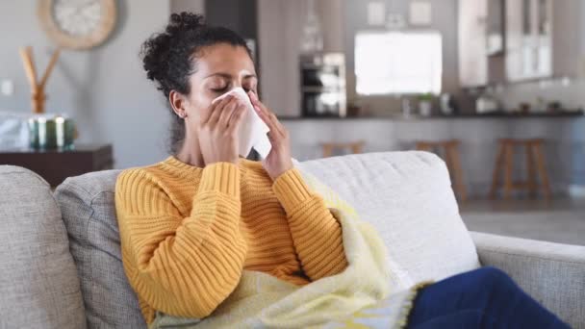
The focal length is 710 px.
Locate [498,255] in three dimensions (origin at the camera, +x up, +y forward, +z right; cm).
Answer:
(-24, 185, 54)

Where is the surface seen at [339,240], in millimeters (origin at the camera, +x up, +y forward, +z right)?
(-160, 1487, 97)

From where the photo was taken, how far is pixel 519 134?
734 cm

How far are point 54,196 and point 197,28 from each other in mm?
480

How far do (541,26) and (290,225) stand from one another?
6367 mm

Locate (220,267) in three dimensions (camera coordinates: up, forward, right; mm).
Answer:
(-183, 1261, -127)

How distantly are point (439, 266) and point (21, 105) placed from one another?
16.8 feet

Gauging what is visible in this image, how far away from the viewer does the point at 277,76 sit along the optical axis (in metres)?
8.97

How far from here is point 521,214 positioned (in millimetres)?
5902

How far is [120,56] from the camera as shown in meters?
6.10

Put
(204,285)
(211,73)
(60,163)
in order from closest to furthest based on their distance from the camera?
(204,285)
(211,73)
(60,163)

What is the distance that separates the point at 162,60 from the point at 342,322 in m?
0.78

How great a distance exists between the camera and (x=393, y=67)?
420 inches

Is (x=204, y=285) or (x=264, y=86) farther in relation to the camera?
(x=264, y=86)

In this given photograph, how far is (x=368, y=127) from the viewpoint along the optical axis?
7.30m

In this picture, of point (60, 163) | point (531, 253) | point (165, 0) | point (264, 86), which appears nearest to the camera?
point (531, 253)

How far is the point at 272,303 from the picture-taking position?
4.20 feet

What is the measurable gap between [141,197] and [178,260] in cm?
19

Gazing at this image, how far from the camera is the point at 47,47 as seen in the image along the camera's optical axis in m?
6.06

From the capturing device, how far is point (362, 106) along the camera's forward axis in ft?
34.2

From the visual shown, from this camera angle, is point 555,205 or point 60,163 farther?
point 555,205

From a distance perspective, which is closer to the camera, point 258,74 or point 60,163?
point 258,74

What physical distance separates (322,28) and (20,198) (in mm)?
8016
